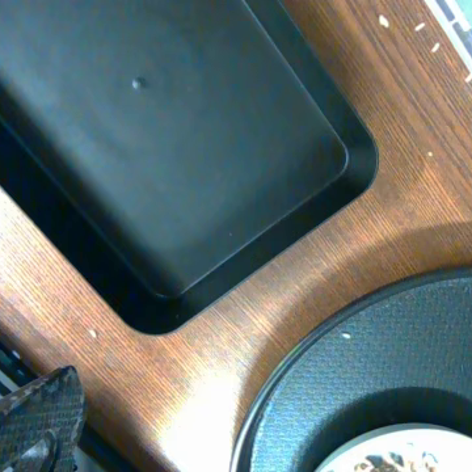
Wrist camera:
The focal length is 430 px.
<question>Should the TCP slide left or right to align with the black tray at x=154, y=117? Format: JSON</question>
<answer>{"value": "left"}</answer>
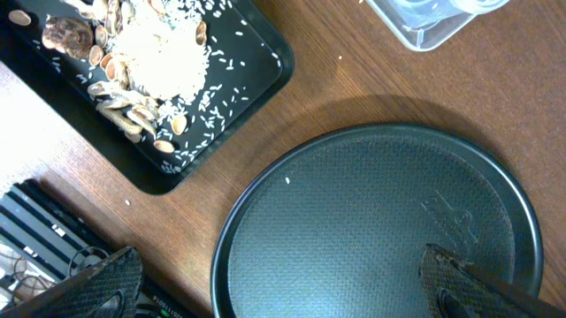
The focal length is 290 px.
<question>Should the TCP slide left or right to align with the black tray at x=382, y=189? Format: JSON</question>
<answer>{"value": "right"}</answer>
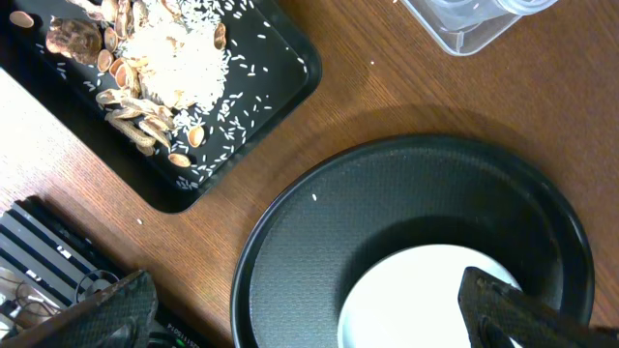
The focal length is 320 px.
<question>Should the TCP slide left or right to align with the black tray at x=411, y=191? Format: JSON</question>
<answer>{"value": "right"}</answer>
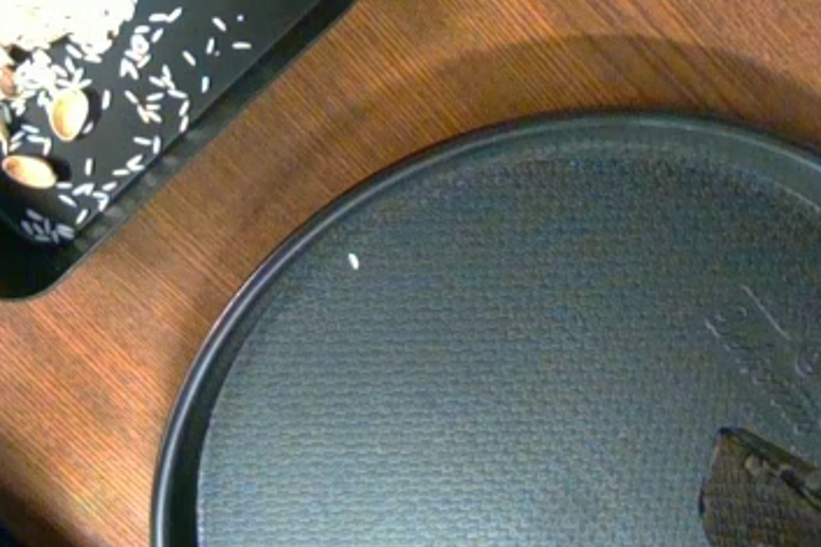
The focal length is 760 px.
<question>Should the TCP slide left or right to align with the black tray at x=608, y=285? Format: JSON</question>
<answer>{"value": "right"}</answer>
